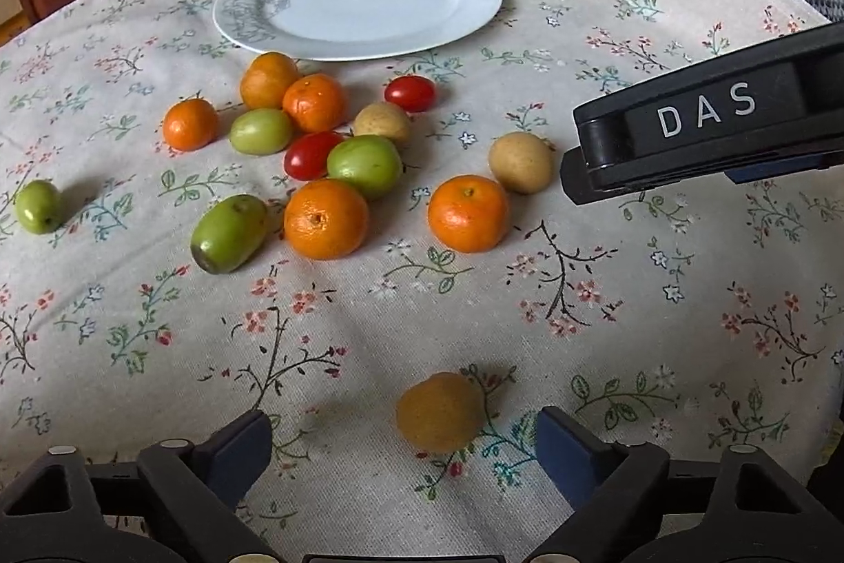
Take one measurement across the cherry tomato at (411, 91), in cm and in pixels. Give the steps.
Physical size ≈ 2.5 cm
Edges: (390, 81), (433, 102)
Size in the image = √((433 - 390)² + (102 - 81)²) = 48 px
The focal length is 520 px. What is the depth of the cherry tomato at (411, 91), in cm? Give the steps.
Distance = focal length × physical size / size in the image = 520 × 2.5 / 48 = 27.1 cm
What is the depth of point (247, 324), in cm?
19.9
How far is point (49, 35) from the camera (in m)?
0.336
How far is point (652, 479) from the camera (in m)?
0.082
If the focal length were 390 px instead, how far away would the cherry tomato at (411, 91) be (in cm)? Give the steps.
Distance = focal length × physical size / size in the image = 390 × 2.5 / 48 = 20.3 cm
